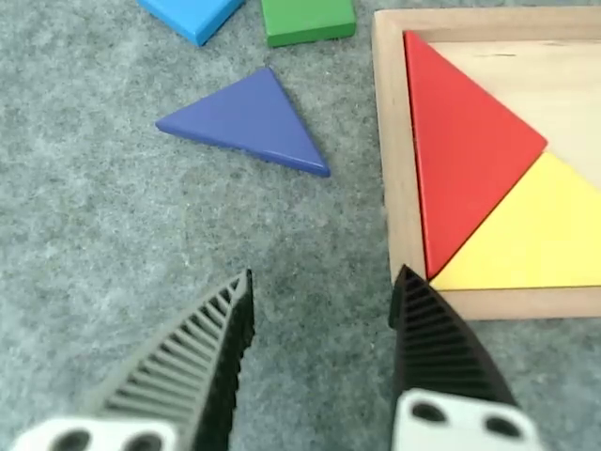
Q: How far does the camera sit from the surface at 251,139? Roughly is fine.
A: It's 13 centimeters away.
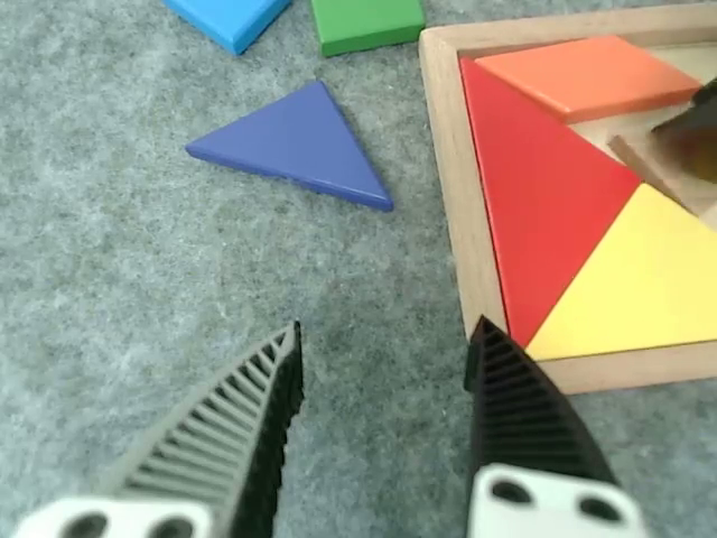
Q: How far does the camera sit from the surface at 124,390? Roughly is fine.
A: It's 12 centimeters away.
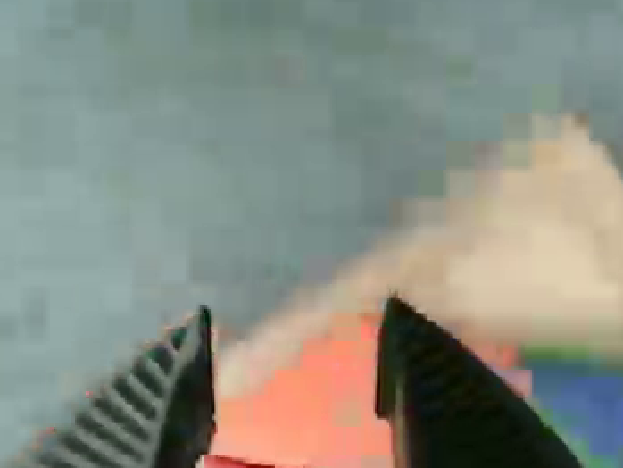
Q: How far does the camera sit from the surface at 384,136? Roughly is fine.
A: It's 15 centimeters away.
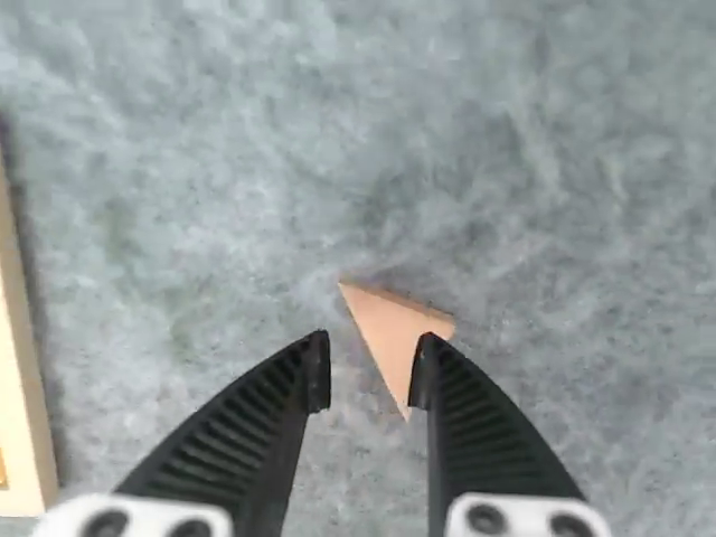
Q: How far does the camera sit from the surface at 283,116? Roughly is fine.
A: It's 13 centimeters away.
